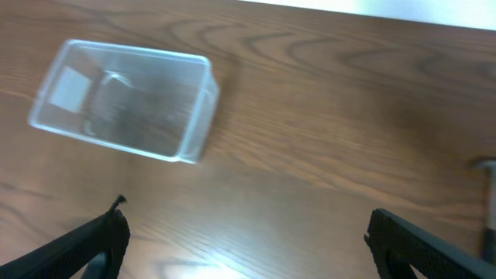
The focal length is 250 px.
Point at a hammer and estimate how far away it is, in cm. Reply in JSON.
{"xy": [486, 163], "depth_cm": 38.8}
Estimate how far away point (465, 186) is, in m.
0.388
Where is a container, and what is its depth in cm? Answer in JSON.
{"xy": [128, 97], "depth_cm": 55.0}
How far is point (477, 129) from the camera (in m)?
0.406
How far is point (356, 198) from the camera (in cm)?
41.3
